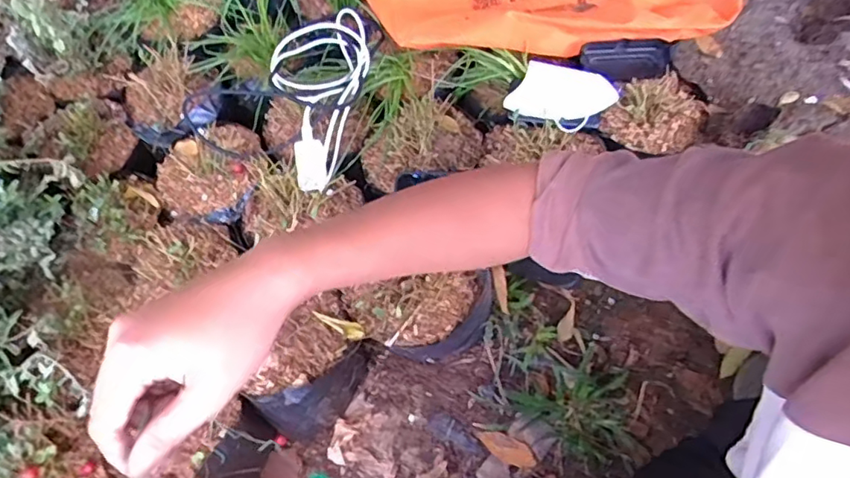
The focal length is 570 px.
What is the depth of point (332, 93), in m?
0.682
